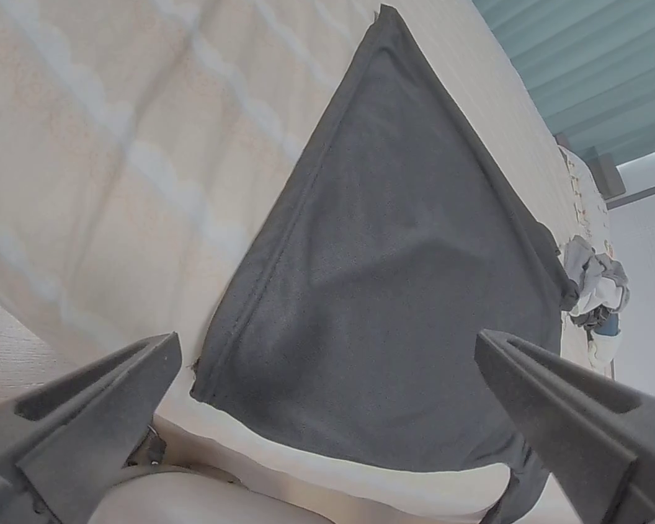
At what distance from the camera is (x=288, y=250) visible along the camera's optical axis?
0.568ft

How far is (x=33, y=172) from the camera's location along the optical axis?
100 mm

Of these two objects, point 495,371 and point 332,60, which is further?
point 332,60

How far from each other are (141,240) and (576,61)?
6.420 ft

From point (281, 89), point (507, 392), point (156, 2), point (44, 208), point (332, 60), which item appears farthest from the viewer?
point (332, 60)

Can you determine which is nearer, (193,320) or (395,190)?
(193,320)

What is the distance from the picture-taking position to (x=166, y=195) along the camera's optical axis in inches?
5.41

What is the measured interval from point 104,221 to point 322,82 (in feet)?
0.596

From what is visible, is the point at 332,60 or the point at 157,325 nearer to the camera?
the point at 157,325

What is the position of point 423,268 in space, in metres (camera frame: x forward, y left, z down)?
(0.258, -0.077, 0.007)

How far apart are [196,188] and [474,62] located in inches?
27.18

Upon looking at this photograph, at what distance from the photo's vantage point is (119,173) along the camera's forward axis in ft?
0.404

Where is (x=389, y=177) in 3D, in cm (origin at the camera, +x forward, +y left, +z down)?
(24.6, -5.0, -6.5)

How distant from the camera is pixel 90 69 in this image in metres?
0.111

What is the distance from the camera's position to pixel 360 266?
20.9cm

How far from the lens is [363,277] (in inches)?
8.24

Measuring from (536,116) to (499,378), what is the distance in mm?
1403

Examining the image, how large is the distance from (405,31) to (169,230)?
337 millimetres

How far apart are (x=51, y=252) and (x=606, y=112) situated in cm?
220.7

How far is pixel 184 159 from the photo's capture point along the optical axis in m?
0.144

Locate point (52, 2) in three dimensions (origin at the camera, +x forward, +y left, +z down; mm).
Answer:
(93, 140, -118)

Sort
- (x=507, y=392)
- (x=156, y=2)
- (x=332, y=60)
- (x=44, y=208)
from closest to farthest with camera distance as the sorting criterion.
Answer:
1. (x=507, y=392)
2. (x=44, y=208)
3. (x=156, y=2)
4. (x=332, y=60)

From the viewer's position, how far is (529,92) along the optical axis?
4.613 feet
